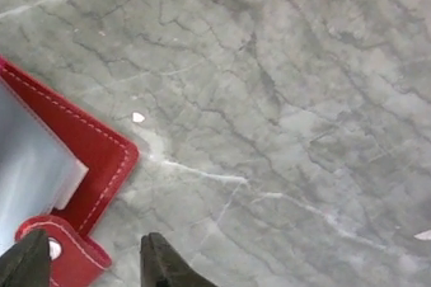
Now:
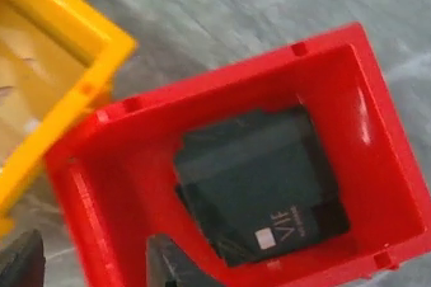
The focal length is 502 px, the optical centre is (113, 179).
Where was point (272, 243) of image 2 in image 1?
out of view
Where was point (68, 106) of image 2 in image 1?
out of view
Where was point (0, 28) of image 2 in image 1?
out of view
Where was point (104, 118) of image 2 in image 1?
out of view
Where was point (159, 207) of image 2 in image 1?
out of view
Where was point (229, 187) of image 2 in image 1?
out of view
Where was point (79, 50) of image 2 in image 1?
out of view
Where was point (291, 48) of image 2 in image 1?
out of view
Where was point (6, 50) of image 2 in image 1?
out of view
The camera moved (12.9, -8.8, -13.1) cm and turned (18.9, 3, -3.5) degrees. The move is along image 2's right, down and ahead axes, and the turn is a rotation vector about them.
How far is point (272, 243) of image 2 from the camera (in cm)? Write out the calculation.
Same point in image 1: out of view, so can't triangulate
Depth ~ 29.6 cm
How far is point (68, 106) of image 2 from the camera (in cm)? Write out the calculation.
Same point in image 1: out of view, so can't triangulate
Depth ~ 25.1 cm
